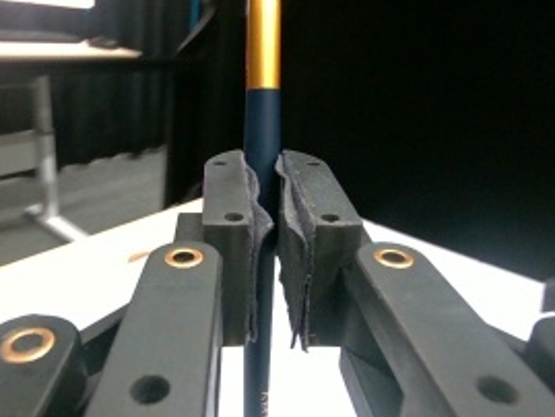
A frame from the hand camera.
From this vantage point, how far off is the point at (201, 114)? 1411 millimeters.
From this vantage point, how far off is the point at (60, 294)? 374 millimeters.
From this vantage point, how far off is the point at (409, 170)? 929 millimeters.
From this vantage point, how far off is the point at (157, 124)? 2615 millimeters.
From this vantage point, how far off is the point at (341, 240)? 83 millimeters.
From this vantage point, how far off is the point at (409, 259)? 80 millimeters.
